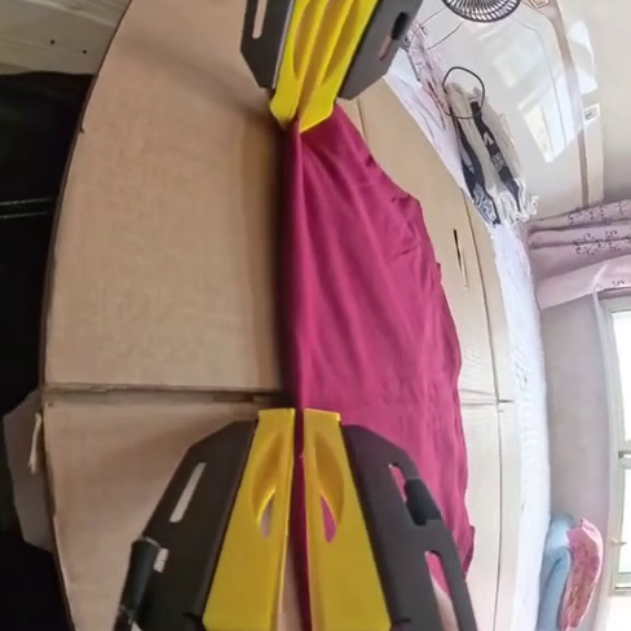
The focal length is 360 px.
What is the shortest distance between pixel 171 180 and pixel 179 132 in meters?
0.047

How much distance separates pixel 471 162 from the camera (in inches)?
55.34

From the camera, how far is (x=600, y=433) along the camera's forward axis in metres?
2.555

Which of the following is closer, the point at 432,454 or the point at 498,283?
the point at 432,454

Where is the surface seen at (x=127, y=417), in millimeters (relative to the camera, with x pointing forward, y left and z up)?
(173, 102, -50)

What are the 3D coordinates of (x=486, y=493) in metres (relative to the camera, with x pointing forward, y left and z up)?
(0.726, -0.413, -0.393)

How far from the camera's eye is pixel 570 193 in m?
2.665

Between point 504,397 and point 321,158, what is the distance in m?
0.998

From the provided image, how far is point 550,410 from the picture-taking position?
9.272 ft

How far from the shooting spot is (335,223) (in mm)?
329

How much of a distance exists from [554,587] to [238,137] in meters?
3.073

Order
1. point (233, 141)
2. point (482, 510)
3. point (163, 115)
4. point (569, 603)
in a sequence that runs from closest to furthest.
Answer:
point (163, 115)
point (233, 141)
point (482, 510)
point (569, 603)

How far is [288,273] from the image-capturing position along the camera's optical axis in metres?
0.287

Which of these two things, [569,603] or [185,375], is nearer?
[185,375]

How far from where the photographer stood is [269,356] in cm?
26.2

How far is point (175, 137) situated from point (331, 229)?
0.489 ft

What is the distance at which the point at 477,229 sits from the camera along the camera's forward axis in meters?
1.206

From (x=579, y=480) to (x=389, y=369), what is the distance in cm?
339.9

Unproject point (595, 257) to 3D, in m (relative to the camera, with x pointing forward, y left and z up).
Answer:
(2.720, -2.442, 0.654)

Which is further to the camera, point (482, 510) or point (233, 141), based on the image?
point (482, 510)

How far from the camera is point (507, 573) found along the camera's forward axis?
0.902 meters

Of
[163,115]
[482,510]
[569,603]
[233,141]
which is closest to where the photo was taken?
[163,115]

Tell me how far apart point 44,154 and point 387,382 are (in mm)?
372
